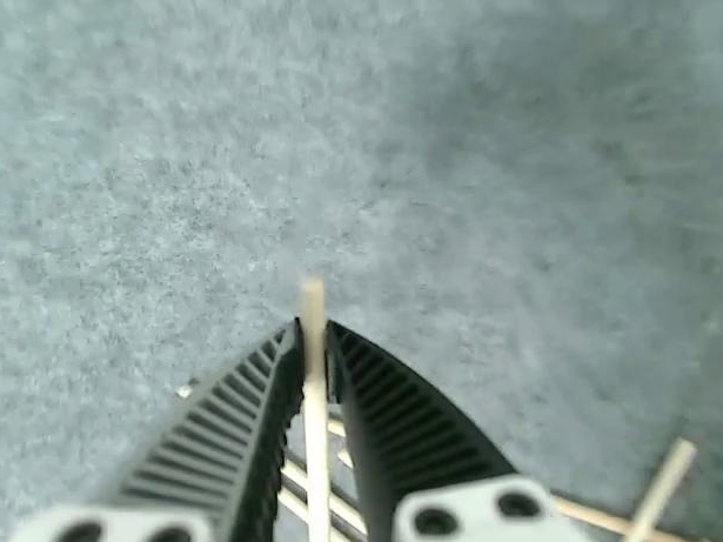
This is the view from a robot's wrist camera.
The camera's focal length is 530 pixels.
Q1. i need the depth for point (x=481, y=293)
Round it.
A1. About 0.21 m.

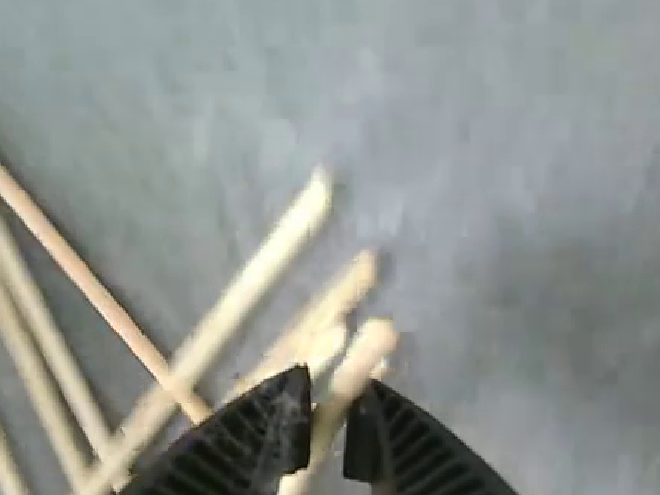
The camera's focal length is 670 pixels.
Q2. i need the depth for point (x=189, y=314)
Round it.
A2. About 0.21 m.

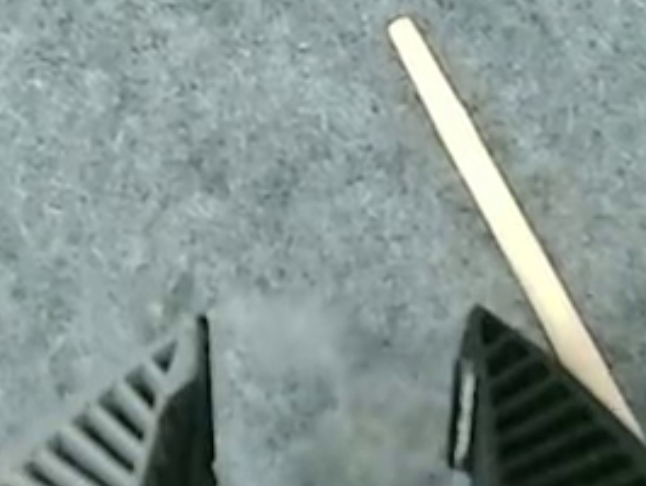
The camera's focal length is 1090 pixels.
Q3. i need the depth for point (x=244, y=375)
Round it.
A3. About 0.16 m.

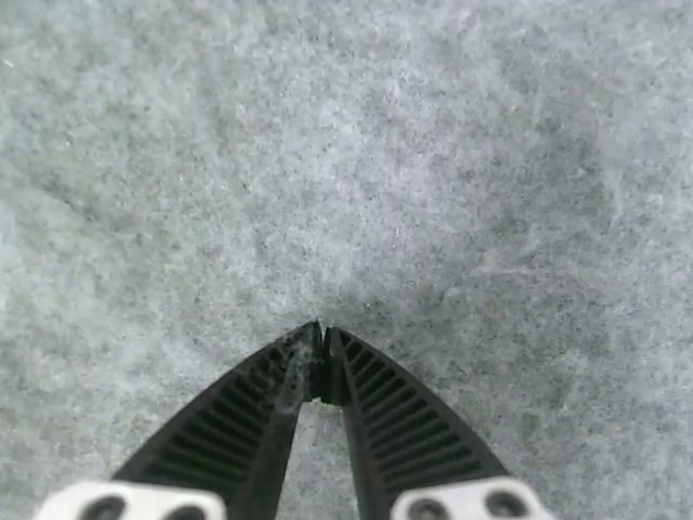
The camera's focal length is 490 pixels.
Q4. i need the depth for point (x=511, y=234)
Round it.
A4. About 0.16 m.

